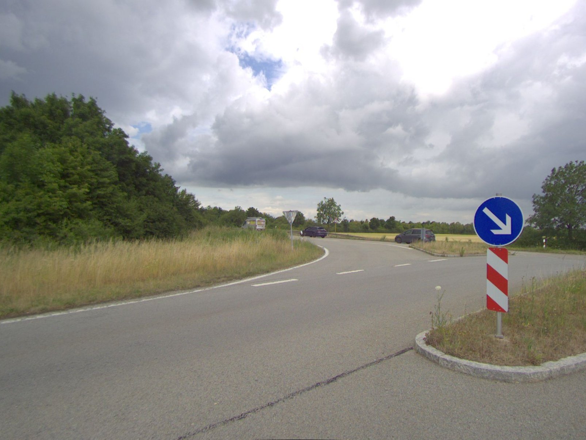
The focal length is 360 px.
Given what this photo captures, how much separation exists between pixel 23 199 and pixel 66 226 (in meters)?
2.65

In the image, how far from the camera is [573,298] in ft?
18.9

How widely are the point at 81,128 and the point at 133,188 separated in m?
5.34

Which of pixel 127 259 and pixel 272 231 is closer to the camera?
pixel 127 259

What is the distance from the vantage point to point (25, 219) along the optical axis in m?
17.6

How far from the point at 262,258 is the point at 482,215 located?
1257 cm

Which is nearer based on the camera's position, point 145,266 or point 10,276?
point 10,276

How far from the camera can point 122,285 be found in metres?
9.27

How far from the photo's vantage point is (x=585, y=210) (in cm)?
3310

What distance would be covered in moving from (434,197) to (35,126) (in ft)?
86.4

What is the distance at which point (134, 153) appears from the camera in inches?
1190

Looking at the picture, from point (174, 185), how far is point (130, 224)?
572 inches

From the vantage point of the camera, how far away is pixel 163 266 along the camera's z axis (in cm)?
1224

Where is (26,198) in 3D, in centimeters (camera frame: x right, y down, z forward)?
(-1296, -102, 1787)

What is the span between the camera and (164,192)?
117 ft

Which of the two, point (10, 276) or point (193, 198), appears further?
point (193, 198)

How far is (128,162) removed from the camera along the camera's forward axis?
83.7 feet

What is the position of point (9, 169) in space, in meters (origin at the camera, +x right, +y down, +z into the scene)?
(-14.58, -2.50, 18.91)

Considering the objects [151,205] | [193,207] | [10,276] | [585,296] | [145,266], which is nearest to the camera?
[585,296]

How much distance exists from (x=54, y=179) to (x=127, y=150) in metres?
6.04

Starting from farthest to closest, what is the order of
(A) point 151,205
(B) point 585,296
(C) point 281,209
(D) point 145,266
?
(A) point 151,205, (C) point 281,209, (D) point 145,266, (B) point 585,296

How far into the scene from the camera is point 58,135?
884 inches

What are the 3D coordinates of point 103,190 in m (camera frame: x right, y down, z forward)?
(-11.46, -1.68, 22.06)
